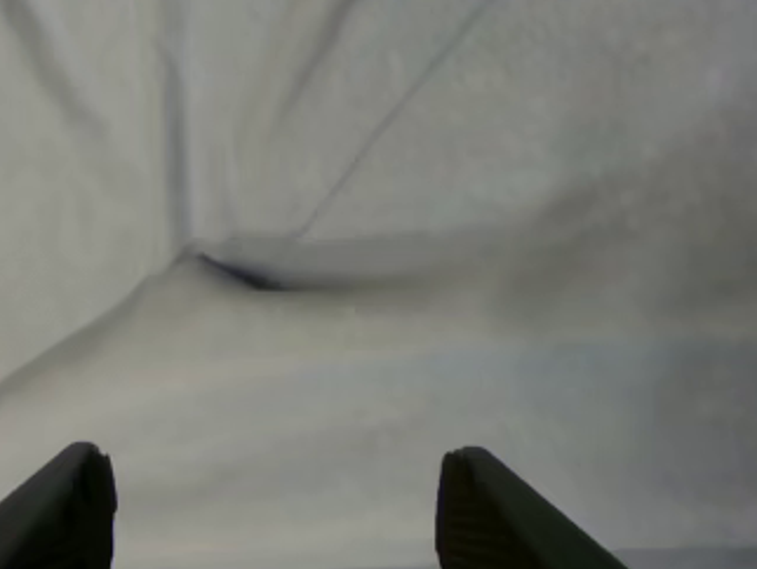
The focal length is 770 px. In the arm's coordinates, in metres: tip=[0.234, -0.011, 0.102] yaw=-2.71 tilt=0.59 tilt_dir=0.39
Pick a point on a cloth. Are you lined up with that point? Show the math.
Cloth: at (403, 123)
Where the gripper would land: (540, 196)
Gap right in the picture: about -0.037 m
Gap up in the picture: about 0.011 m
Picture right, in the arm's axes = (cos(yaw), sin(yaw)) = (cos(-2.71), sin(-2.71)) = (-0.908, -0.418)
Picture up, in the arm's axes = (-sin(yaw), cos(yaw)) = (0.418, -0.908)
Move = gap right * picture right + gap up * picture up = -0.037 * (-0.908, -0.418) + 0.011 * (0.418, -0.908) = (0.038, 0.005) m
New position = tip + move = (0.234, -0.011) + (0.038, 0.005) = (0.272, -0.006) m
Length of the move = sqrt(0.038^2 + 0.005^2) = 0.038 m
Lined up (within 0.02 m)? 0.038 >= 0.02, so no
